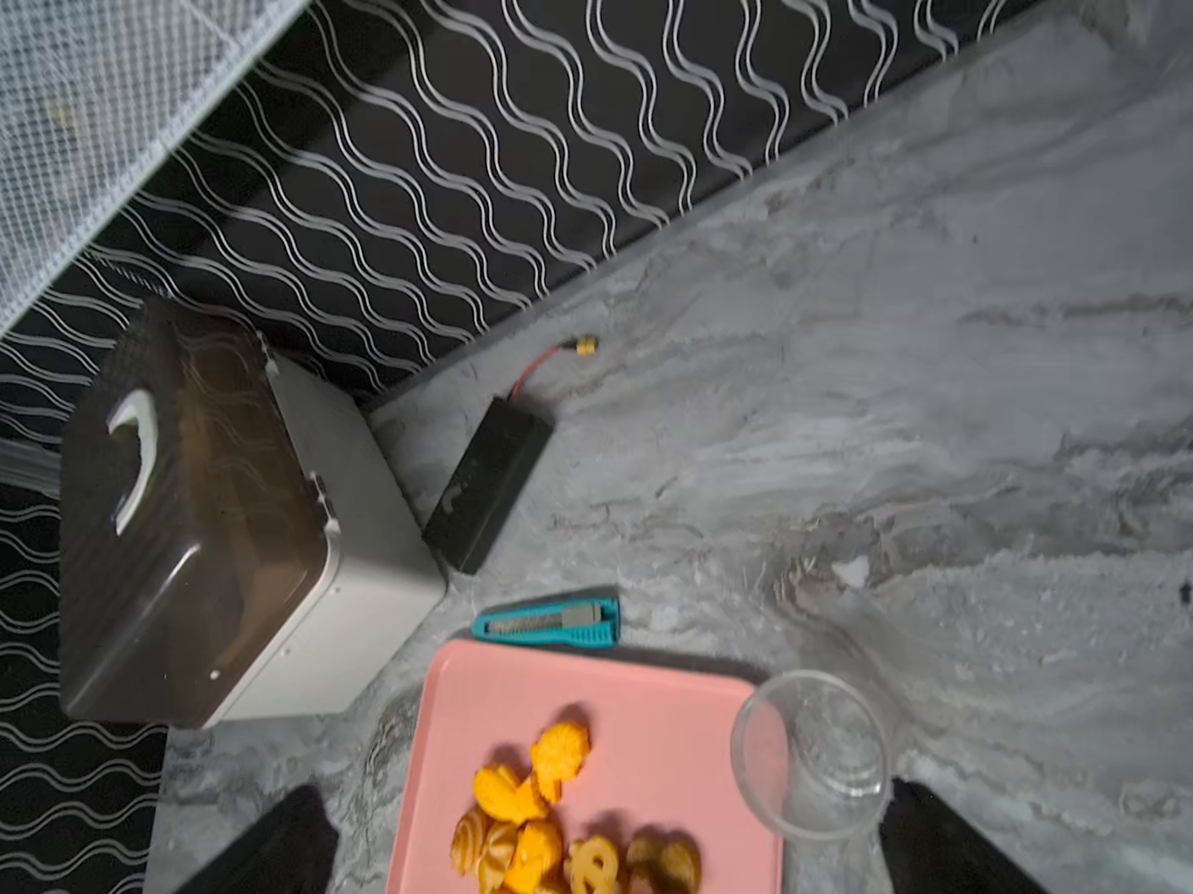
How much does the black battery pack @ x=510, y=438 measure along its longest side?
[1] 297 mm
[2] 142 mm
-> [2] 142 mm
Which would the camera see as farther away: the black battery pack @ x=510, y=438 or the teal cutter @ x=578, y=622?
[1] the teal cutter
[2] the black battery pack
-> [2] the black battery pack
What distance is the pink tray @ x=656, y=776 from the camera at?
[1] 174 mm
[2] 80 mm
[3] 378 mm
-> [3] 378 mm
